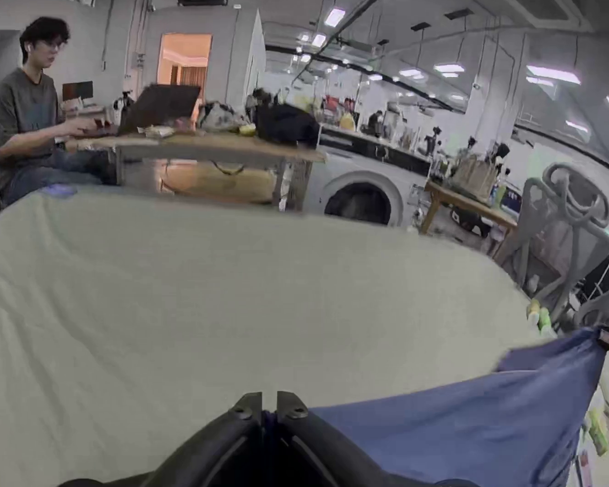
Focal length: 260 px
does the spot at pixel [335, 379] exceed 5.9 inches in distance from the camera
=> yes
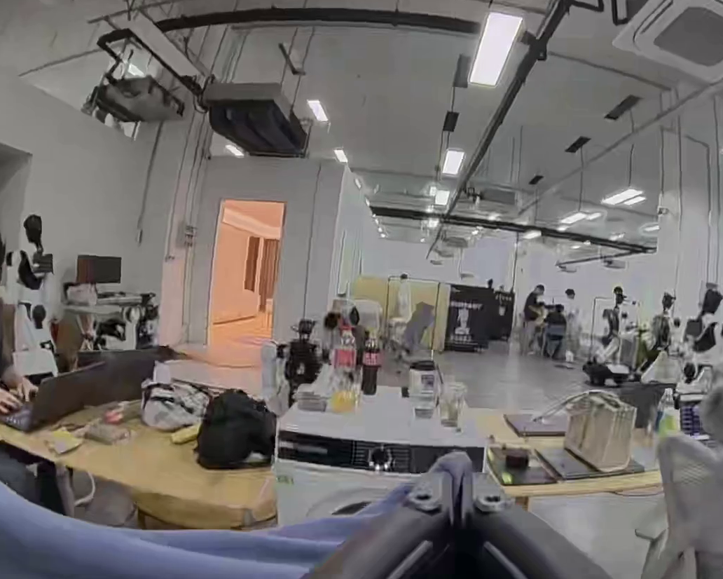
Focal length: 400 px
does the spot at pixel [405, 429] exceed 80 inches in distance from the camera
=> no
